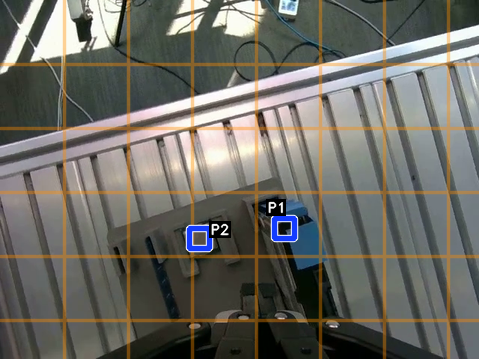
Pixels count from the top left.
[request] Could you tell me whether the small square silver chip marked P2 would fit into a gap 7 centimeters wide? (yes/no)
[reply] Yes.
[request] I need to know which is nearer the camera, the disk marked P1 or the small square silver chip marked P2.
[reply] The disk.
